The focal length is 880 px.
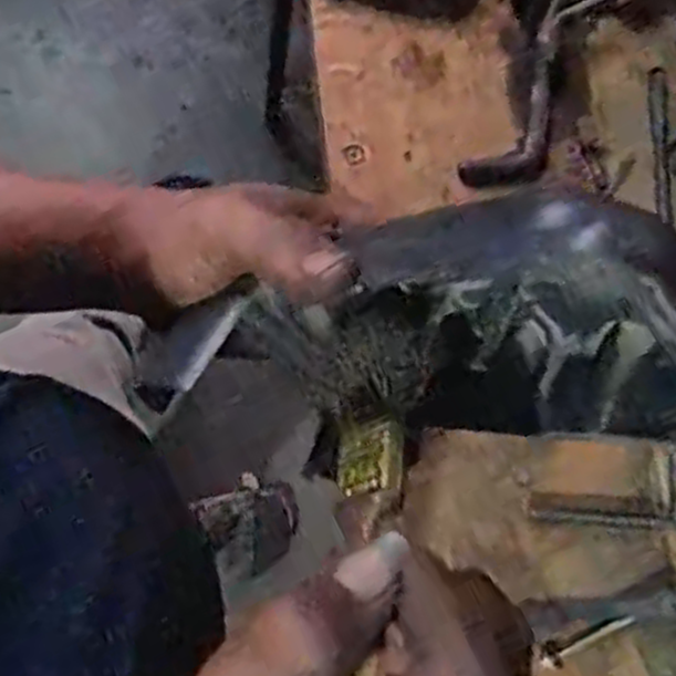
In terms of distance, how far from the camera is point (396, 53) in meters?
0.610

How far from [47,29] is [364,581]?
1.357m

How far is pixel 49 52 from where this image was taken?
4.525 ft

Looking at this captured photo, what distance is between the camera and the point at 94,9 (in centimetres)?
136.6

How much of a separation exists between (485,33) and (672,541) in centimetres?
36.1

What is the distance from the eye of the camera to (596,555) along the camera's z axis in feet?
1.894

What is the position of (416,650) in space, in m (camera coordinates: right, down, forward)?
(0.020, 0.079, 0.238)

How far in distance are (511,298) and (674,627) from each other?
36.0cm

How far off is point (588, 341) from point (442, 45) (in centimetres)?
37.1

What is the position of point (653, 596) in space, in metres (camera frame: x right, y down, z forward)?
(0.193, 0.156, 0.576)

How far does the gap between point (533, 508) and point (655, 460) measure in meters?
0.085

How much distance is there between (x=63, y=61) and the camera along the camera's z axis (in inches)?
54.17

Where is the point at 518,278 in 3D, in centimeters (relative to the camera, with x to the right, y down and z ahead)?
(6.2, -2.2, 30.6)

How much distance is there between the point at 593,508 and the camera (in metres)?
0.583

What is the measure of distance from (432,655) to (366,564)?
0.027m

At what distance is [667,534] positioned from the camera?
0.581 m

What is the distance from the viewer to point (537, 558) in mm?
574

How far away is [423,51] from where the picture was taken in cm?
61.3
